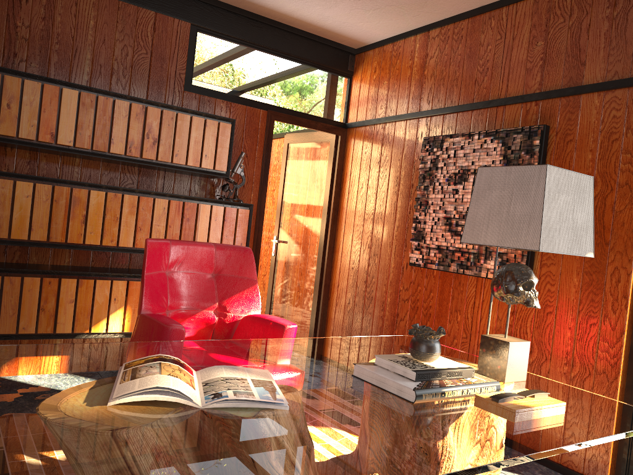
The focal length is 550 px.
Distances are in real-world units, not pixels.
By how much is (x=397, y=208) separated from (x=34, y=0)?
261 cm

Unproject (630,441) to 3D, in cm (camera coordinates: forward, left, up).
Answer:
(257, -147, -96)

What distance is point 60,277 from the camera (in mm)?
3110

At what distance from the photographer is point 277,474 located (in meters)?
1.00

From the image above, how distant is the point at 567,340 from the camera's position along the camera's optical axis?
9.18ft

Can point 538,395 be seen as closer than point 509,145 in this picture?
Yes

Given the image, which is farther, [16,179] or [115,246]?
[115,246]

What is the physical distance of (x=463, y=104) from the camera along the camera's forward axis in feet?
11.5

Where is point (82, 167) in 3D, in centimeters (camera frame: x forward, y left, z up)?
(340, 145, 44)

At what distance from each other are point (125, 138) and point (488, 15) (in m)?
2.33

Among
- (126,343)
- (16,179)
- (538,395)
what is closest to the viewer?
(538,395)

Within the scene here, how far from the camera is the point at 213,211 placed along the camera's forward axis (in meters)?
3.57

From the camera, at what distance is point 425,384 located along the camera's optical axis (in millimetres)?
1581

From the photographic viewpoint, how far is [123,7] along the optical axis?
3462mm

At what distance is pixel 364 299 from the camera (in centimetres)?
415

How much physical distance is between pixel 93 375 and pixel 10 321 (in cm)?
185

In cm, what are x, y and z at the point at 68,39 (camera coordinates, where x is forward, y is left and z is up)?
(330, 149, 119)

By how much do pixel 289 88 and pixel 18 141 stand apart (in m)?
1.98

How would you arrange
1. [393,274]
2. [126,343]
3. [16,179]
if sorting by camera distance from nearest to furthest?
1. [126,343]
2. [16,179]
3. [393,274]

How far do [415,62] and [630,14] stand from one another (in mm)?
1487

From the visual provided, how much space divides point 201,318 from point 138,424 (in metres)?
1.59

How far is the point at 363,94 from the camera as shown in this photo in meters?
4.37

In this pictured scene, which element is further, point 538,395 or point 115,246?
point 115,246
